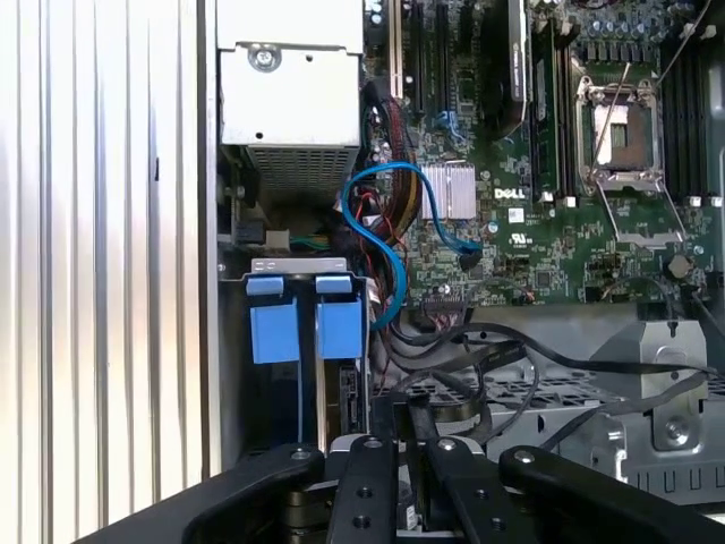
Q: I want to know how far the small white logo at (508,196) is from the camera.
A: It's roughly 36.8 cm from the lens.
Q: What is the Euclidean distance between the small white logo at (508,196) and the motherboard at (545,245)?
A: approx 5.2 cm
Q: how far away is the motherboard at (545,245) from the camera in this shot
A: 37.3 cm, roughly.
